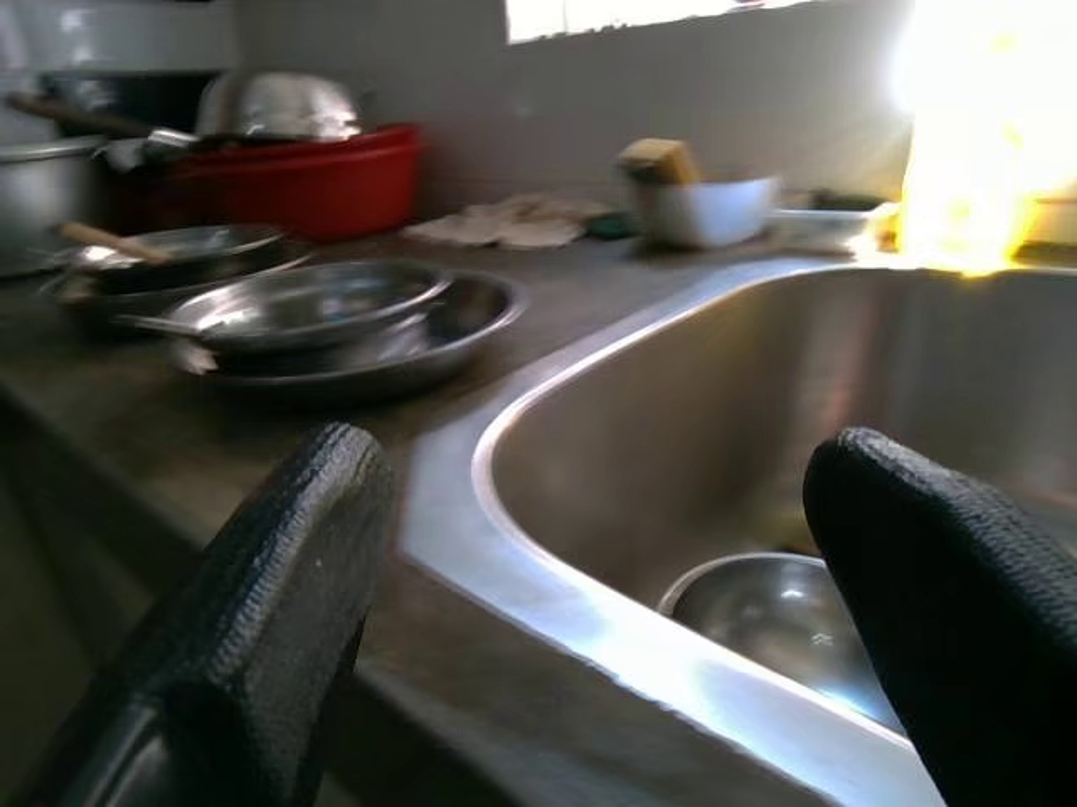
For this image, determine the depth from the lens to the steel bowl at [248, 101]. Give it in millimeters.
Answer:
~765 mm
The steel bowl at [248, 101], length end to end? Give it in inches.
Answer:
~7 in
